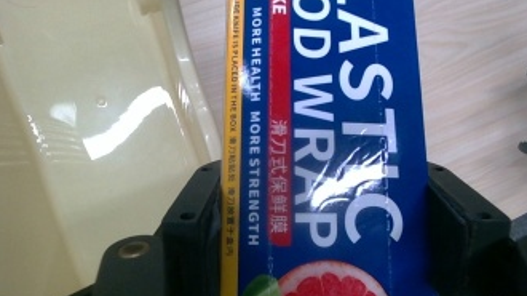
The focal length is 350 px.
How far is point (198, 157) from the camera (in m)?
0.347
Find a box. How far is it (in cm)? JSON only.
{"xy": [328, 293], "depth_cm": 7.8}
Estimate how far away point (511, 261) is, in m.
0.065
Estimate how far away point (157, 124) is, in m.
0.337
